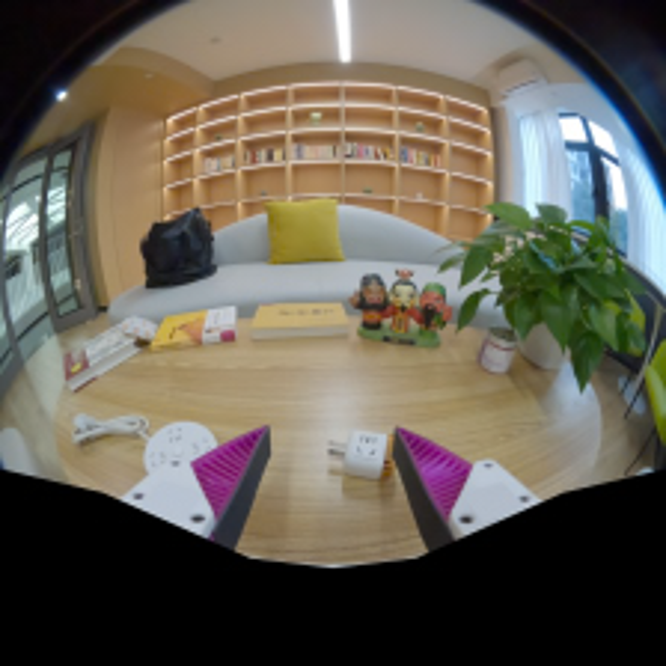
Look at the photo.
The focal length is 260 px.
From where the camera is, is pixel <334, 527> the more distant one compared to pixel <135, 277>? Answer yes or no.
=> No
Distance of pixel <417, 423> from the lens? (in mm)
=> 325
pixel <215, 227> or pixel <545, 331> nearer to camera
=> pixel <545, 331>
